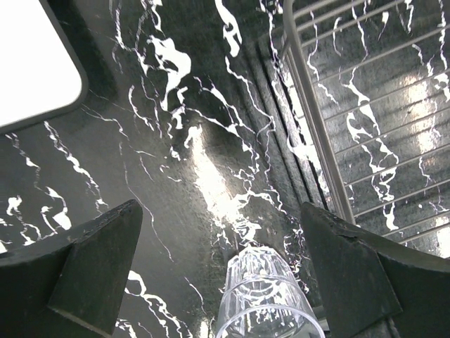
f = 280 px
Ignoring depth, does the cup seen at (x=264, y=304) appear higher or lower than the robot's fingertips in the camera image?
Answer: Lower
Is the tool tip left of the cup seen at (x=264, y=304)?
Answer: Yes
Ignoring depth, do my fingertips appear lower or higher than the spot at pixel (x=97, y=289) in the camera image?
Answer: Higher
